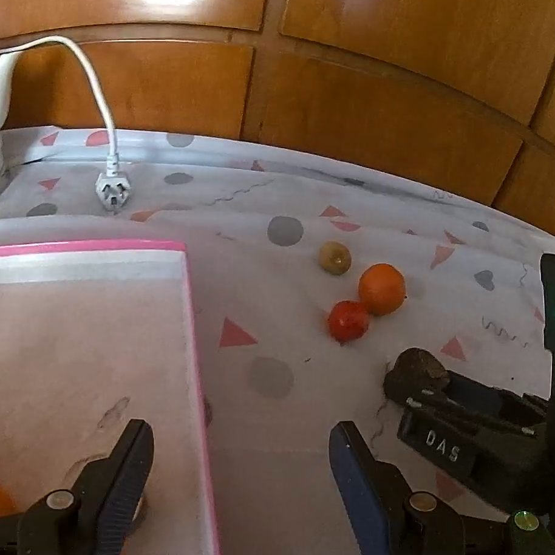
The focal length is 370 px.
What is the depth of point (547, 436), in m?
0.101
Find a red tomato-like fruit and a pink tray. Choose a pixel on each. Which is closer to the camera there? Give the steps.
Red tomato-like fruit: pixel (349, 319), depth: about 24.3 cm
Pink tray: pixel (35, 350), depth: about 20.1 cm
Comparison: 20.1 < 24.3
Closer: pink tray
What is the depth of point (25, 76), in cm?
31.6
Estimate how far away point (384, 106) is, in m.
0.364
